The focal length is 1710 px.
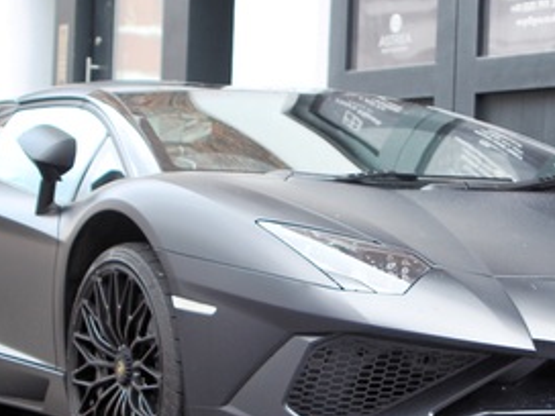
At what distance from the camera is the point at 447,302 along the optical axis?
4.12 m

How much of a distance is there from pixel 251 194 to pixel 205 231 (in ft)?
0.56

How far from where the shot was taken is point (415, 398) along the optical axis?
4.14 meters

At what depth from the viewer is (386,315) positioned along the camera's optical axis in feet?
13.4

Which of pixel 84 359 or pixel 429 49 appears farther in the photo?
pixel 429 49

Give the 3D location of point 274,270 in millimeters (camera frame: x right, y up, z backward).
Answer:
(-8, -155, -4256)

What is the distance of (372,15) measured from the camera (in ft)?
32.6

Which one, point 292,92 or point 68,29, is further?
point 68,29

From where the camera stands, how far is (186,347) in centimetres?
445

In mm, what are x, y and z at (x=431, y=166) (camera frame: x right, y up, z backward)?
(466, 126, -5181)

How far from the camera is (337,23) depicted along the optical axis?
10.1 m

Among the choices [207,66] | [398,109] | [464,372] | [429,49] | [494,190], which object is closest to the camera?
[464,372]

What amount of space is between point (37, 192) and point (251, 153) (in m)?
0.84

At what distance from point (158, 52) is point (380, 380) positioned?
838 cm

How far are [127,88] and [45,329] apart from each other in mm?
946

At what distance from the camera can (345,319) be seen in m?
4.10

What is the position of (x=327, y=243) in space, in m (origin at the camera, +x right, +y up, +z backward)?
(0.12, -0.09, -4.28)

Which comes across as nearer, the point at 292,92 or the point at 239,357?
the point at 239,357

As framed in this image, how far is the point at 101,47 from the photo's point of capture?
12.9 m

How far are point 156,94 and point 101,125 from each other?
0.29 m

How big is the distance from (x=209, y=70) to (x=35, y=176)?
20.1 ft

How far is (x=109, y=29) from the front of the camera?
41.9 feet

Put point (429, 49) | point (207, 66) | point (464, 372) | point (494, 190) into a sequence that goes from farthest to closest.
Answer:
point (207, 66) → point (429, 49) → point (494, 190) → point (464, 372)
